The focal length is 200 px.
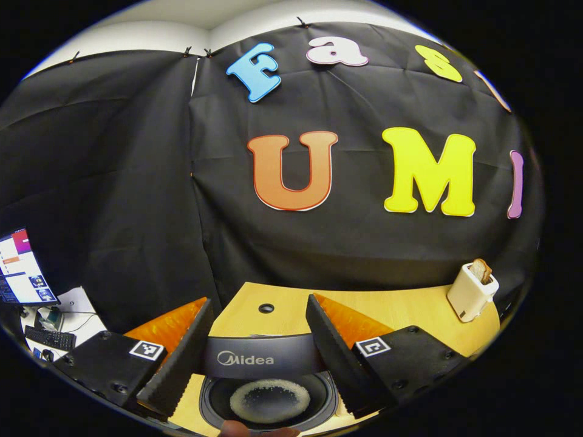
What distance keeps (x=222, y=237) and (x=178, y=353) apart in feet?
2.524

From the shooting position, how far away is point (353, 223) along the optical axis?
23.37 inches

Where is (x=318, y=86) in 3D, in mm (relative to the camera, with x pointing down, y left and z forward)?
(-500, -113, 501)

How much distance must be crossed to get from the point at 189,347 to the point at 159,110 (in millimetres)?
895

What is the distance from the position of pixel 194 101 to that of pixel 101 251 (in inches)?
33.10

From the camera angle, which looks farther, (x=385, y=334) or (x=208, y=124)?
(x=208, y=124)

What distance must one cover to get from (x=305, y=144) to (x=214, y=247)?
0.624m

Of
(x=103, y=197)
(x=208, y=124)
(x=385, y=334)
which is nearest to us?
(x=385, y=334)

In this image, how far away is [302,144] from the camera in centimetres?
59.5

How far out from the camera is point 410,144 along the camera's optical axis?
0.443 m

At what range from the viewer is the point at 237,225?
2.371 feet

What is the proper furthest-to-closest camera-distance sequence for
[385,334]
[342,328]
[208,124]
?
1. [208,124]
2. [342,328]
3. [385,334]

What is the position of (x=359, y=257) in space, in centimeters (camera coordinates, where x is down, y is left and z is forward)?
(14.7, -23.1, 61.0)

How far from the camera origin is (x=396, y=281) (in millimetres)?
615

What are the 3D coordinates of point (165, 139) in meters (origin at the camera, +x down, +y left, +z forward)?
(-0.377, 0.499, 0.599)

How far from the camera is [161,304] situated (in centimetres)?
66.1

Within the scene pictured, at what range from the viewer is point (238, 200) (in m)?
0.697

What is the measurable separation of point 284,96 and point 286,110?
0.067 meters

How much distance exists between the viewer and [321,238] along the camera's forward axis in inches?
25.16

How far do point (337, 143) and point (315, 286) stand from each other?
59.5 centimetres

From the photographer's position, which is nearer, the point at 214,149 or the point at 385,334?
the point at 385,334

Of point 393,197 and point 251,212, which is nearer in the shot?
point 393,197

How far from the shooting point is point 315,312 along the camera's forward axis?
0.124m
